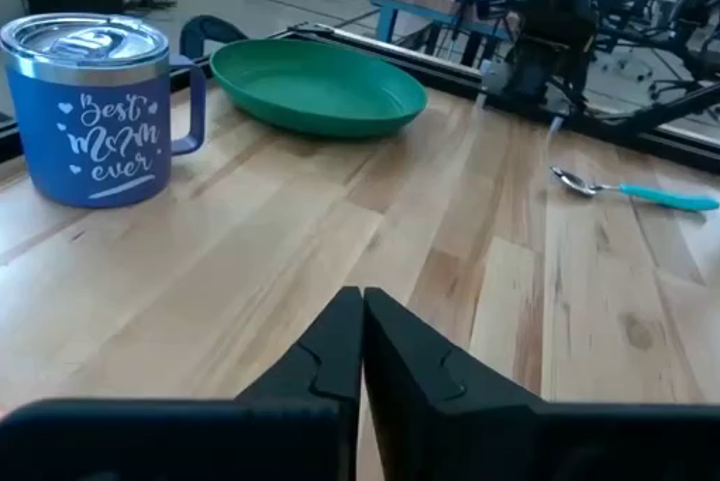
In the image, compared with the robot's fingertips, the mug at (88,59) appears higher.
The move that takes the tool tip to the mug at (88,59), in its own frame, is 155 millimetres left, 59 millimetres up and 194 millimetres forward.
